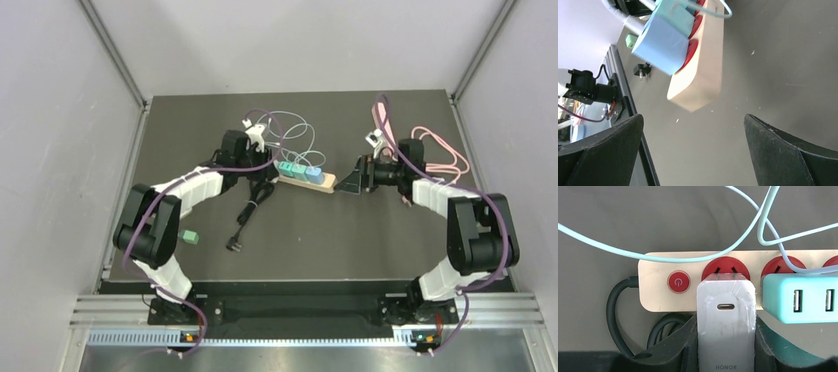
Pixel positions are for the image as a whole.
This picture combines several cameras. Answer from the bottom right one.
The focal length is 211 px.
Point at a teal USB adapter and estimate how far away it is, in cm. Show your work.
Pixel: (803, 300)
Opposite edges: (805, 275), (805, 322)
Apparent span = 322 - 275 = 47 px
True span ≈ 2.6 cm
Depth = focal length · true span / apparent span = 211 · 2.6 / 47 = 11.7 cm
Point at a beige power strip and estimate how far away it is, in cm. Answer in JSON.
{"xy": [658, 289], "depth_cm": 15.4}
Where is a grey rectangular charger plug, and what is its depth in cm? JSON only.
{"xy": [726, 332], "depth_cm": 10.6}
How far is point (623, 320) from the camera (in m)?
0.189
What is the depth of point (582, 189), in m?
0.177
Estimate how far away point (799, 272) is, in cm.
13.3
